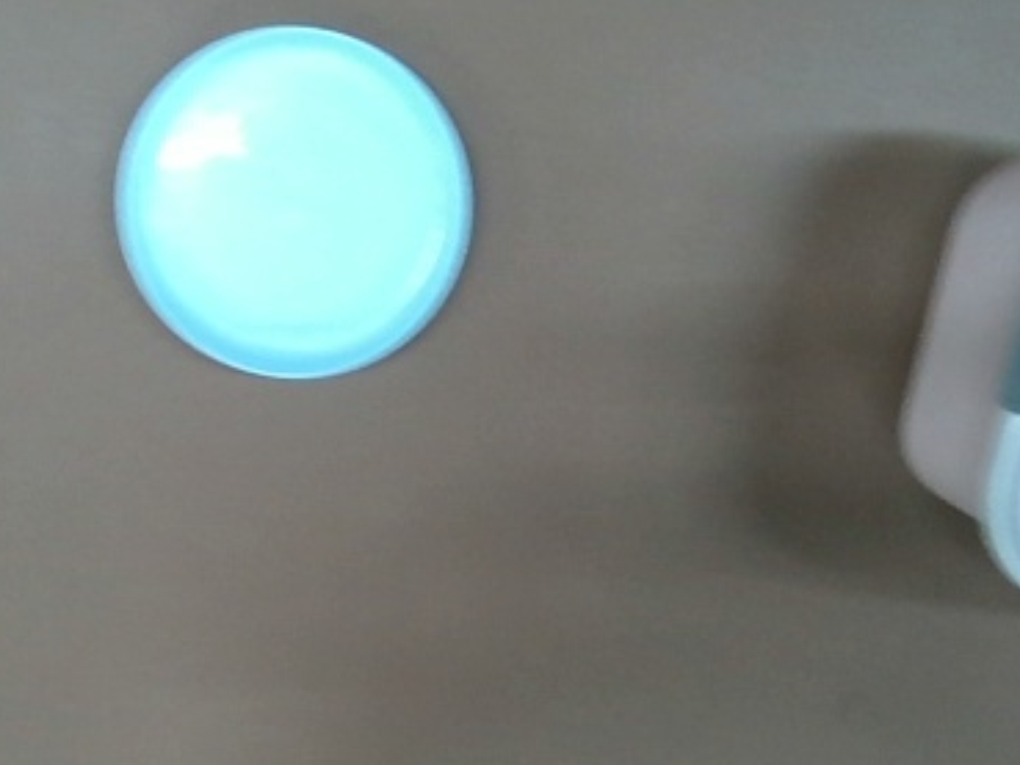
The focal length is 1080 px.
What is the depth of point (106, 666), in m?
0.643
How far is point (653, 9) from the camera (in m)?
0.572
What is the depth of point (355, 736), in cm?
65.5
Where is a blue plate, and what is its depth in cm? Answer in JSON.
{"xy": [294, 169], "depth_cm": 57.8}
